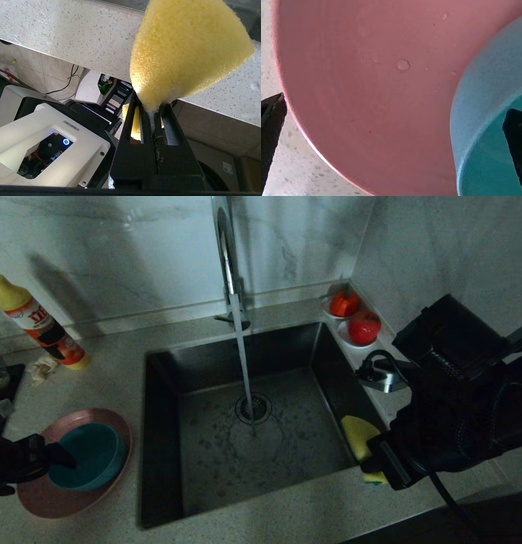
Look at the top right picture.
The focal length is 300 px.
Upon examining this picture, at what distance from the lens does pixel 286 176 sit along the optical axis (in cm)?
20.1

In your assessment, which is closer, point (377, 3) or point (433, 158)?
point (377, 3)

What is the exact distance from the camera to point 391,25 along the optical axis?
138 millimetres

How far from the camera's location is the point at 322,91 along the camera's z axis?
14.5cm

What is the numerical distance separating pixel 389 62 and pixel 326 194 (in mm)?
120

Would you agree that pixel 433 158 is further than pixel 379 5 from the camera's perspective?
Yes

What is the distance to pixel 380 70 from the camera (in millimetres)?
149

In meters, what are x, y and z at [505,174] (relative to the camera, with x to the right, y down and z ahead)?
(0.063, 0.042, 0.164)

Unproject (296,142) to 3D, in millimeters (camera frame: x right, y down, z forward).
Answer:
(-61, 28, 183)

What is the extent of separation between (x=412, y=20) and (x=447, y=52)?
0.023m

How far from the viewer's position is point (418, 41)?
142mm

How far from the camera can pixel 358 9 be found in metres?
0.133

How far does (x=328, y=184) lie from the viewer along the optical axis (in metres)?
0.206

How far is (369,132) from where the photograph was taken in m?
0.164

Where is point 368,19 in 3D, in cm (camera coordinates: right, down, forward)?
(-1.1, -3.5, 13.6)

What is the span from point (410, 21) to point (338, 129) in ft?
0.216

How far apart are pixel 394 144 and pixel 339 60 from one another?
6.0 cm

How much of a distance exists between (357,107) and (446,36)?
0.056m

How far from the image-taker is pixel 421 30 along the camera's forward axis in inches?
5.50
